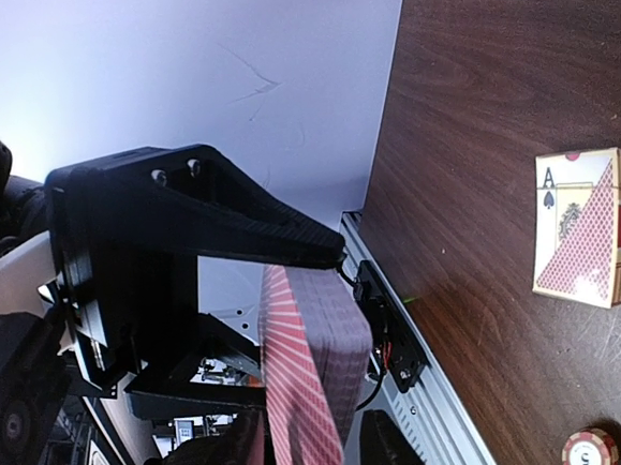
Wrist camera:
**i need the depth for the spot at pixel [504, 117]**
0.260 m.

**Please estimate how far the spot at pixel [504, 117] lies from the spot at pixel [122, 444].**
5.592 m.

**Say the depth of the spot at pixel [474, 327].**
0.302 m.

